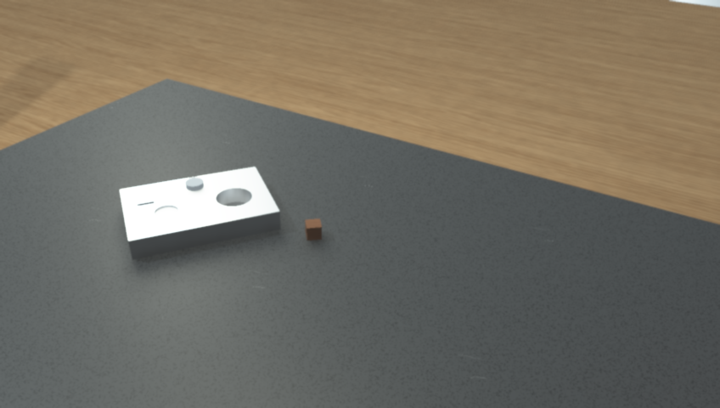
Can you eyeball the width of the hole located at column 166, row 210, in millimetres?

30

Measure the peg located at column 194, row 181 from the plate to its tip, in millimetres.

7

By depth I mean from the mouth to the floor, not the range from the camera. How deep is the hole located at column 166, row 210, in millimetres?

4

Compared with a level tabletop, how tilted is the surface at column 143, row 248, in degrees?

90

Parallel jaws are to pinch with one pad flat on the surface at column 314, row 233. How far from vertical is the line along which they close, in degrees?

90

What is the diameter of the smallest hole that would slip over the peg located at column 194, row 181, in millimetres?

25

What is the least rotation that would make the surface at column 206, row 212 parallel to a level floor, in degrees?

0

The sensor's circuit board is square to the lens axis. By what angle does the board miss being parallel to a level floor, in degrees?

58

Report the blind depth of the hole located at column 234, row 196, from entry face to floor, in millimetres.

23

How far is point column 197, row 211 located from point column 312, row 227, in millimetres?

149

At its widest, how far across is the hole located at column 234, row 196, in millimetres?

48

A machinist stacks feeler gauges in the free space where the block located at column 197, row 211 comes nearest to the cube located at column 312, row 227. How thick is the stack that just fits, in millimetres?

33

